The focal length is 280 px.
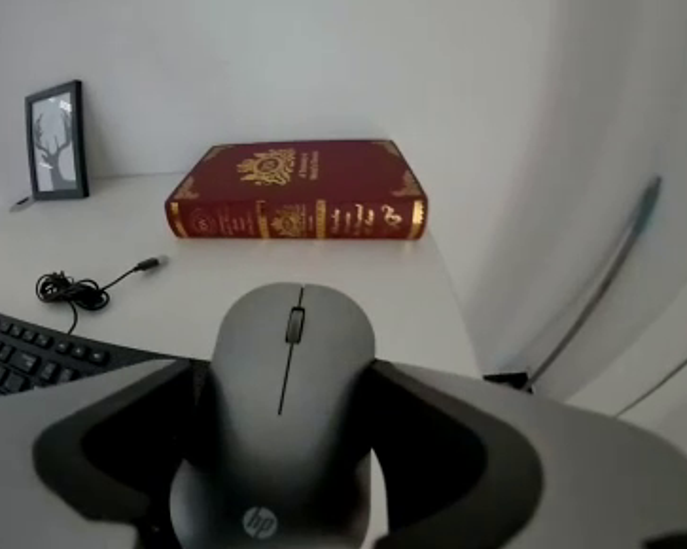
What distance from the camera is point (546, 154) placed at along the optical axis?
407mm

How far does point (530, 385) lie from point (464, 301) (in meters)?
0.33

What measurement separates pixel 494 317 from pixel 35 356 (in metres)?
0.78

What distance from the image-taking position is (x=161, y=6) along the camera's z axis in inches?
8.82

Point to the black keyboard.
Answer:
(2, 345)

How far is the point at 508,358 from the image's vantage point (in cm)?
79.9

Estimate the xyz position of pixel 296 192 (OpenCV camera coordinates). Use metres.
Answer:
(-0.046, -0.082, 0.274)

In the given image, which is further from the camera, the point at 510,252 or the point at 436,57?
the point at 510,252

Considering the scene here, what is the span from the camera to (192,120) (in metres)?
0.35

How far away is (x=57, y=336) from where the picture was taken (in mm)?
163

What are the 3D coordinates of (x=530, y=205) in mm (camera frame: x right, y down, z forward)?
(342, -112, 477)

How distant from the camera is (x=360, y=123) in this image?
0.37 metres

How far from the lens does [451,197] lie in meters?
0.46

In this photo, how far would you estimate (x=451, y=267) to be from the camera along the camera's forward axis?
55.8 cm

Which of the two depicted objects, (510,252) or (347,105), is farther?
(510,252)

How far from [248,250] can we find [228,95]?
240 mm

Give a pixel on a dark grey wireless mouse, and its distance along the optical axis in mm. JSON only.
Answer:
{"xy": [284, 432], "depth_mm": 77}

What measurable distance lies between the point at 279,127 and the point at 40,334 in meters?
0.38

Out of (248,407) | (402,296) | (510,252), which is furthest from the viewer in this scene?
(510,252)
